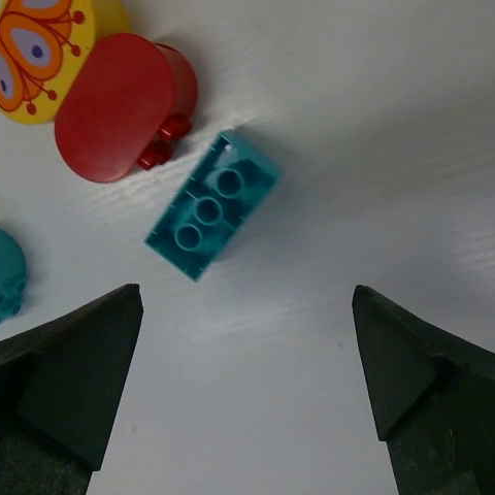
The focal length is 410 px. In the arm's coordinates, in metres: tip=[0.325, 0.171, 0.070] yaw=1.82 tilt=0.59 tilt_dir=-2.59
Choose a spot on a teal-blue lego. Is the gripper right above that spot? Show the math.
Teal-blue lego: at (235, 175)
Spot straight below the gripper: (272, 248)
Offset right in the image: about -0.013 m
Offset up in the image: about 0.038 m
Image right, in the arm's axes = (cos(yaw), sin(yaw)) = (cos(1.82), sin(1.82)) = (-0.247, 0.969)
Image up, in the arm's axes = (-sin(yaw), cos(yaw)) = (-0.969, -0.247)
Move = offset right * image right + offset up * image up = -0.013 * (-0.247, 0.969) + 0.038 * (-0.969, -0.247) = (-0.034, -0.022) m
Target = tip + move = (0.325, 0.171) + (-0.034, -0.022) = (0.291, 0.149) m
Distance to move = sqrt((-0.034)^2 + (-0.022)^2) = 0.040 m
Lined up (within 0.02 m)? 0.040 >= 0.02, so no
